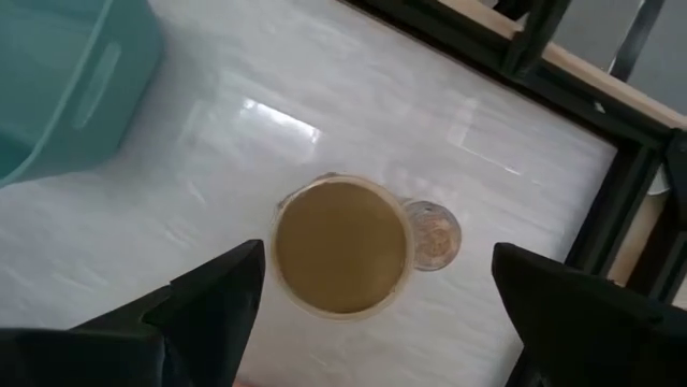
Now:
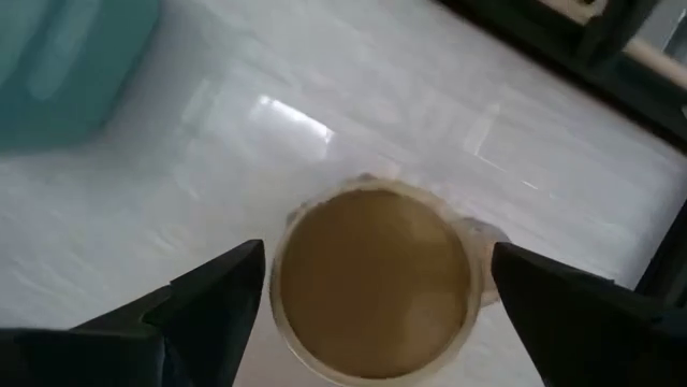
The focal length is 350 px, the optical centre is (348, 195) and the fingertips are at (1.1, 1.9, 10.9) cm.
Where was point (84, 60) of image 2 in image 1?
[109, 93]
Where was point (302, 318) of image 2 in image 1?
[293, 274]
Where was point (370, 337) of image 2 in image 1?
[343, 284]
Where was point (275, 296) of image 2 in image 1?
[273, 262]
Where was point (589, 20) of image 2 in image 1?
[514, 35]
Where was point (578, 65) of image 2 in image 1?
[507, 71]
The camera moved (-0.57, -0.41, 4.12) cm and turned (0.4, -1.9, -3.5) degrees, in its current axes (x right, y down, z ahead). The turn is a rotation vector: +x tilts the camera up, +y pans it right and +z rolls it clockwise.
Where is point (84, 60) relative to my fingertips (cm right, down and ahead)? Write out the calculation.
Match in image 1: (109, 93)
Lens distortion: small
Corrected for the turn = (109, 93) rotated by (-0.4, 1.9, 3.5) degrees = (132, 84)
Parallax in x = 132 - 84 = 48 px
Pixels from centre = 132 - 348 = -216 px
Depth = (focal length × move right - pixels from centre × move ahead) / parallax = (350 × (-0.57) - (-216) × 4.12) / 48 = (-199.5 - (-889.92)) / 48 = 690.42 / 48 = 14.4 cm
Right of the camera = (x - centre x) × depth / focal length = (84 - 348) × 14.4 / 350 = -10.9 cm
Down from the camera = (y - centre y) × depth / focal length = (60 - 195) × 14.4 / 350 = -5.6 cm
Offset = (right, down, depth) - fingertips = (-10.9, -5.6, 14.4) - (1.1, 1.9, 10.9) = (-12.0, -7.5, 3.5) cm
Would closing now pinch that exact spot? no
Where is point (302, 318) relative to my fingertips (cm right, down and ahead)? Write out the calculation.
Match in image 1: (293, 274)
Lens distortion: small
Corrected for the turn = (293, 274) rotated by (-0.4, 1.9, 3.5) degrees = (300, 273)
Parallax in y = 273 - 318 = -45 px
Pixels from centre = 273 - 195 = 78 px
Depth = (focal length × move down - pixels from centre × move ahead) / parallax = (350 × (-0.41) - 78 × 4.12) / (-45) = (-143.5 - 321.36) / (-45) = -464.86 / (-45) = 10.3 cm
Right of the camera = (x - centre x) × depth / focal length = (302 - 348) × 10.3 / 350 = -1.4 cm
Down from the camera = (y - centre y) × depth / focal length = (318 - 195) × 10.3 / 350 = 3.6 cm
Offset = (right, down, depth) - fingertips = (-1.4, 3.6, 10.3) - (1.1, 1.9, 10.9) = (-2.5, 1.7, -0.6) cm
Would closing now pinch that exact spot? maybe
